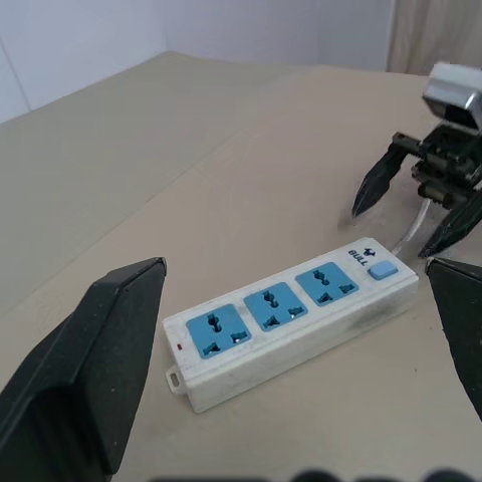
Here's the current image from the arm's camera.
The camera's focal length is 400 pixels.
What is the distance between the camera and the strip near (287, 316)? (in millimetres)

257

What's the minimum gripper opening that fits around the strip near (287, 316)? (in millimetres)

62

